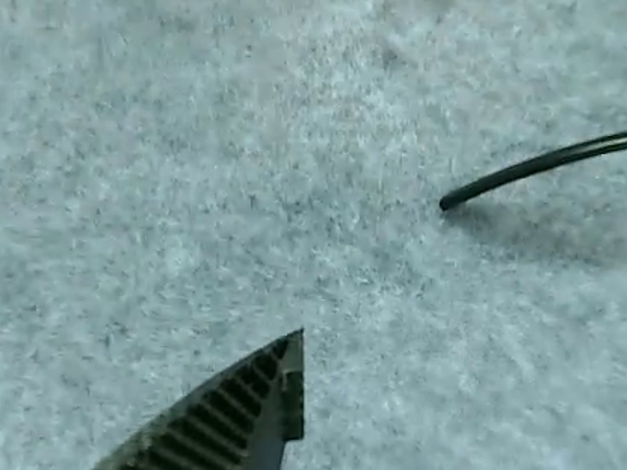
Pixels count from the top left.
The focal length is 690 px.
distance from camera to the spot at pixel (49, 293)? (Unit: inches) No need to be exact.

8 inches or so.

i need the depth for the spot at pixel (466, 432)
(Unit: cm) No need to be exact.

Its depth is about 18 centimeters.

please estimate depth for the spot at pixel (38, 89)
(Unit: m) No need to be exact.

Approximately 0.22 meters.

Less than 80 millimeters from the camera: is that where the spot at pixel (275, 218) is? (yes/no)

No.

